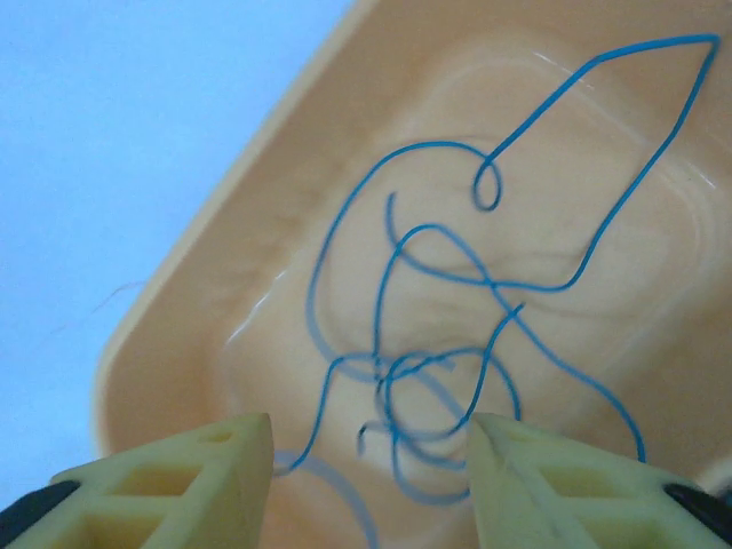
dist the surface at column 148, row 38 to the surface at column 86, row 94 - 4.6cm
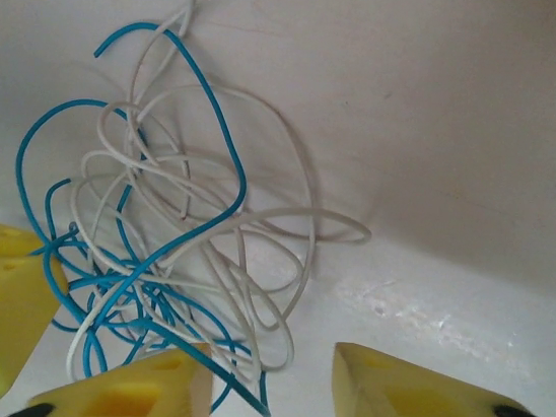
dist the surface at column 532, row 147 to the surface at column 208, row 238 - 9.7cm
